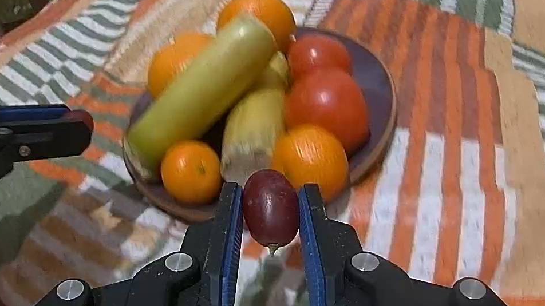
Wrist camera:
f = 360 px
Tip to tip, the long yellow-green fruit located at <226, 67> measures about 4.4 in.
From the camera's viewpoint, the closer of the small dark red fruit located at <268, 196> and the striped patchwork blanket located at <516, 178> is the small dark red fruit.
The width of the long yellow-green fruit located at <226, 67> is 1.4 in.
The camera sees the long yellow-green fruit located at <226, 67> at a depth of 7.8 in.
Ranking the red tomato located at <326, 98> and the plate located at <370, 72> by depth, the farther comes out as the plate.
